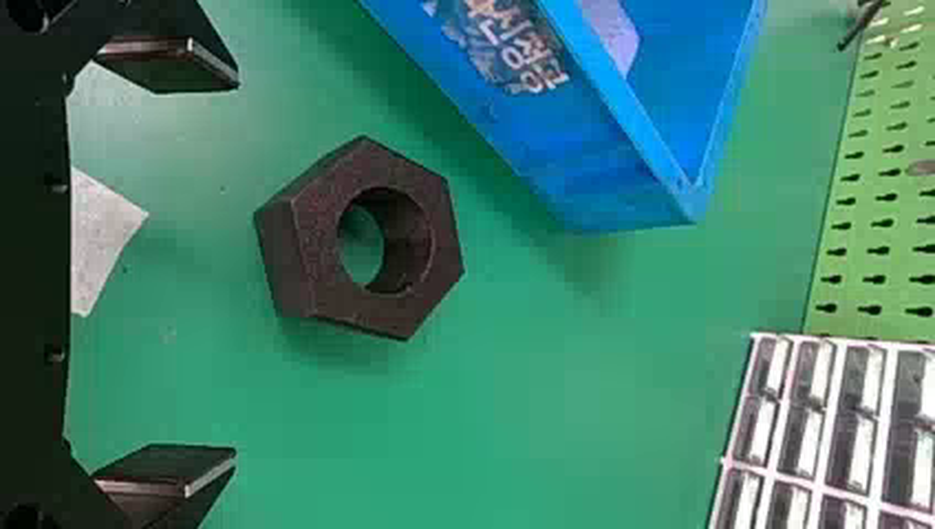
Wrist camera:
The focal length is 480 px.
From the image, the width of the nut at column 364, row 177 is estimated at 9.3 centimeters.
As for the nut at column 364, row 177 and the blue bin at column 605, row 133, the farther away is the blue bin.
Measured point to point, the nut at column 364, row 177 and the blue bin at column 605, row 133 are 14.7 centimeters apart.
